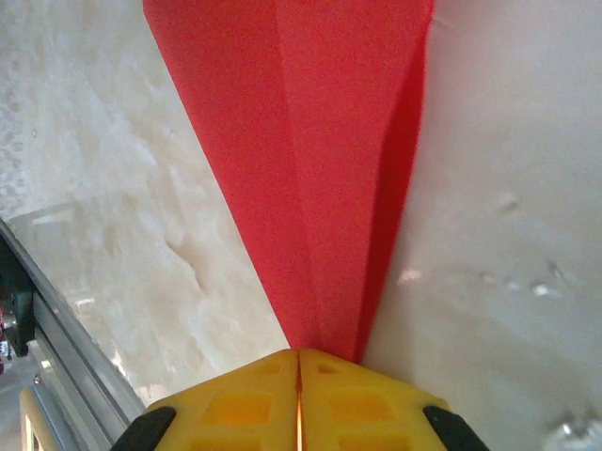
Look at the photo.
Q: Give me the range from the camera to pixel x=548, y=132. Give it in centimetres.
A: 5.5 centimetres
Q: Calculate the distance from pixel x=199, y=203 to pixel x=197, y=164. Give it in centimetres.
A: 1.2 centimetres
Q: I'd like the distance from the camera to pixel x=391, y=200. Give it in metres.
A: 0.071 metres
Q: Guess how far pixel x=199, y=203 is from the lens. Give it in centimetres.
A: 11.6 centimetres
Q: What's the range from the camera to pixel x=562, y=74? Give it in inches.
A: 2.1 inches
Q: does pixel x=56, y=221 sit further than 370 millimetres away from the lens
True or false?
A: false
